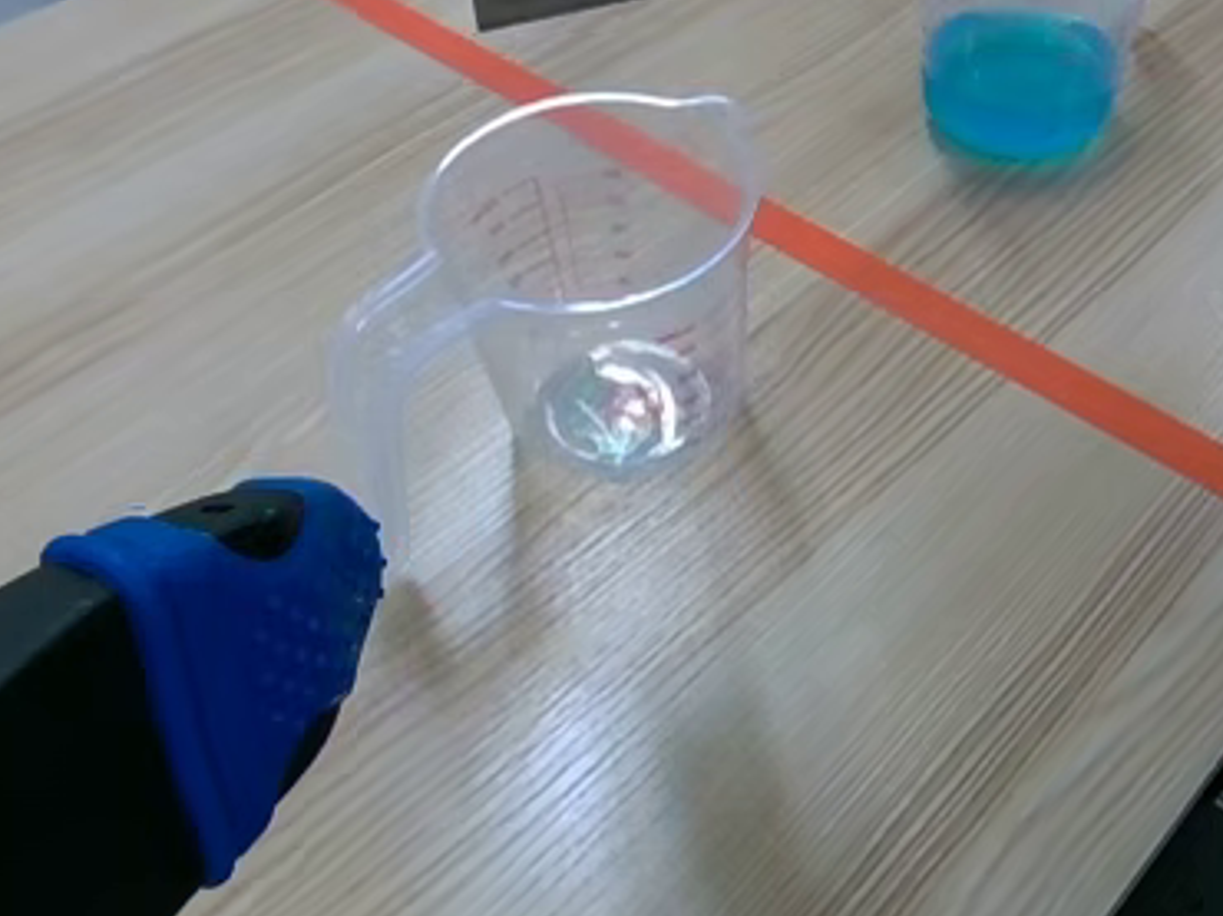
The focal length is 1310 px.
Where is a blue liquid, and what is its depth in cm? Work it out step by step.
Pixel: (1019, 77)
Opposite edges: (923, 85), (1115, 85)
Apparent size = 1115 − 923 = 192 px
True size ≈ 7.1 cm
Distance from the camera = focal length × true size ÷ apparent size = 1310 × 7.1 ÷ 192 = 48.4 cm
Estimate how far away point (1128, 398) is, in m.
0.423
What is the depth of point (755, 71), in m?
0.552
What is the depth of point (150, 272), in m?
0.476
